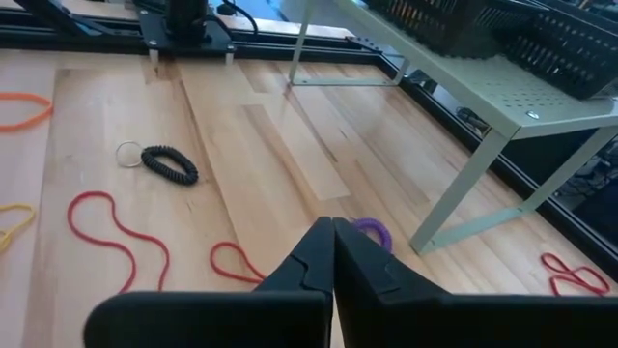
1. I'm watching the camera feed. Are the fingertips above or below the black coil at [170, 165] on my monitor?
In the 2D image, the fingertips are below the black coil at [170, 165].
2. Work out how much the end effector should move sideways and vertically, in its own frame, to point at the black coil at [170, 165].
Shift 14.3 cm to the left and 4.2 cm down.
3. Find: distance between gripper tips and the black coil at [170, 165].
Something like 24.3 cm.
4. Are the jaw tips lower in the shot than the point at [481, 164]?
Yes.
